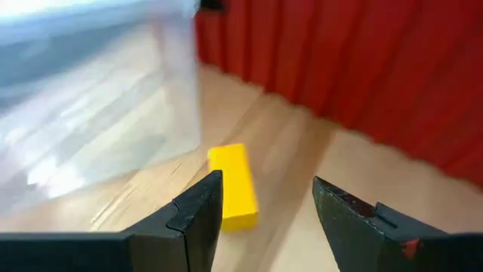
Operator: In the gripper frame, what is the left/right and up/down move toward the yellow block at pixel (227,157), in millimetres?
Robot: left 23 millimetres; down 26 millimetres
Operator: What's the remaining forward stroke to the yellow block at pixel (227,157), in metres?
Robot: 0.083 metres
